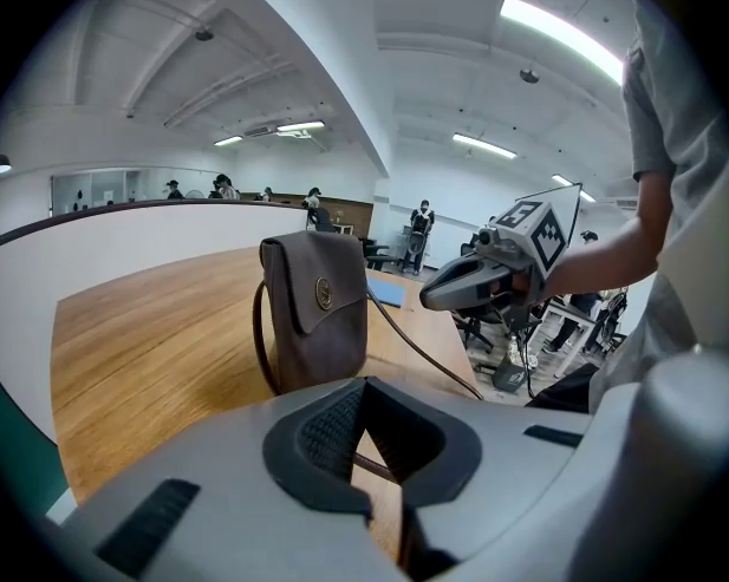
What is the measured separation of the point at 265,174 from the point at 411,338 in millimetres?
6733

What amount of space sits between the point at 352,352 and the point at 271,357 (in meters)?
0.134

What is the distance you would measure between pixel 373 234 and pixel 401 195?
1220 mm

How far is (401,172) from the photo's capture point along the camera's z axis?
3928mm

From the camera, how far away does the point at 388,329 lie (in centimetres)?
40.7

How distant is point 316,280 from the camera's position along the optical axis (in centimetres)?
19.9

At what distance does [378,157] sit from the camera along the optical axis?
276.2cm

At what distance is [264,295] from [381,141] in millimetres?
3436

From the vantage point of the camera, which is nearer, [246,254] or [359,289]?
[359,289]

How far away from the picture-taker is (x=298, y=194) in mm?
4753

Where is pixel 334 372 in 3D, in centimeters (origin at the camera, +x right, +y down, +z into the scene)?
(-3.8, 10.6, 21.9)

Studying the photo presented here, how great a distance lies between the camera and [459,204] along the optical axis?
3822mm

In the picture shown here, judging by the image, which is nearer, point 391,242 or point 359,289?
point 359,289

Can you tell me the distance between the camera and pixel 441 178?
3739mm

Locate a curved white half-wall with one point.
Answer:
(163, 239)

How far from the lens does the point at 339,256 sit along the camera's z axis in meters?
0.233

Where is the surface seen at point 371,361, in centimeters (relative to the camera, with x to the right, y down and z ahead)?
(1.3, 12.5, 30.2)
